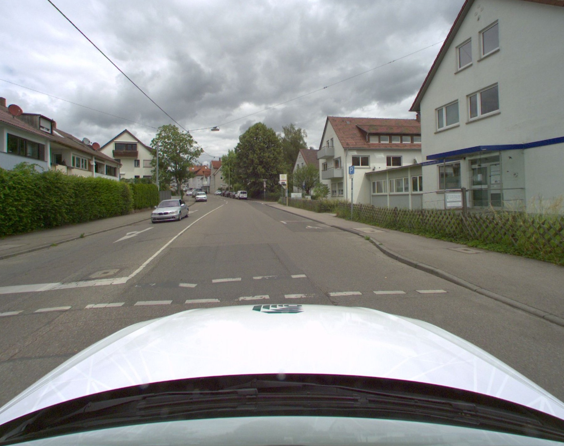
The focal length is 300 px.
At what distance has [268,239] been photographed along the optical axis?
1011 centimetres

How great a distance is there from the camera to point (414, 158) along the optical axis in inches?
1360

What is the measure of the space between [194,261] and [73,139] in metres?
40.5

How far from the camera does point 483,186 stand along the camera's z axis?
38.9 feet

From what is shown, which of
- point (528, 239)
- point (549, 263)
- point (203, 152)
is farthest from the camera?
point (203, 152)

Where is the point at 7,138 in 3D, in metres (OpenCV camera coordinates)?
(-18.09, -5.43, 18.87)

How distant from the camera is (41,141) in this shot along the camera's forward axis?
22.8 m

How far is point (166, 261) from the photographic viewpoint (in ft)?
23.1

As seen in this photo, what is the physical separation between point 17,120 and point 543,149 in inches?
1306

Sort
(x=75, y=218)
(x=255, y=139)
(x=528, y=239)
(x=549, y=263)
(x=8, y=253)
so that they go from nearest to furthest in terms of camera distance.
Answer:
(x=549, y=263) → (x=528, y=239) → (x=8, y=253) → (x=75, y=218) → (x=255, y=139)

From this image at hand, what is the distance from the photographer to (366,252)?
798 cm

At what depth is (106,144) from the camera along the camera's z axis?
159ft

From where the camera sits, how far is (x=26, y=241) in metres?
11.6

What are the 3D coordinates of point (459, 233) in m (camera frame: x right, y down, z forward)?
(5.04, 0.26, 8.84)

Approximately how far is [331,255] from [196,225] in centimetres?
962

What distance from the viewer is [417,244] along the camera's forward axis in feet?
28.3

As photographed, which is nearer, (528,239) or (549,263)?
(549,263)

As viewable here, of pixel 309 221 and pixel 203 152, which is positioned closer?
pixel 309 221

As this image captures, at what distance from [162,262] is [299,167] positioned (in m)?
55.5

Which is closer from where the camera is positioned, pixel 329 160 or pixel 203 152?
pixel 329 160

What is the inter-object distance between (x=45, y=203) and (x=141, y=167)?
39831 millimetres

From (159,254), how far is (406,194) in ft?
79.5

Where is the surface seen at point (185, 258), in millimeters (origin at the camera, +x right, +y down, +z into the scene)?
(-2340, 822, 7334)
